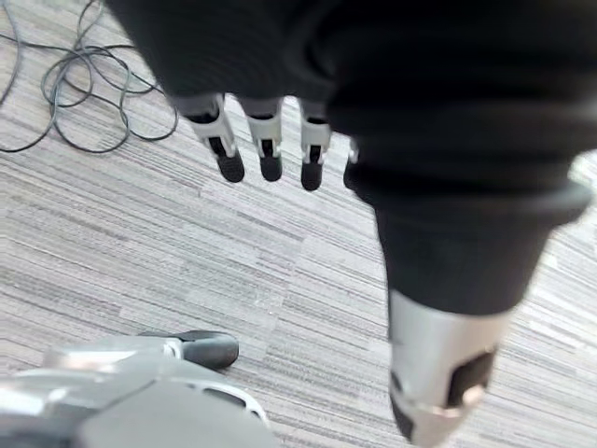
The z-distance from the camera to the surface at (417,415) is 88mm.
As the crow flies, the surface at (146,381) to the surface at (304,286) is 381mm.
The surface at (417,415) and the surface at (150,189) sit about 603mm from each other.
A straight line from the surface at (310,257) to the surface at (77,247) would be 432mm long.
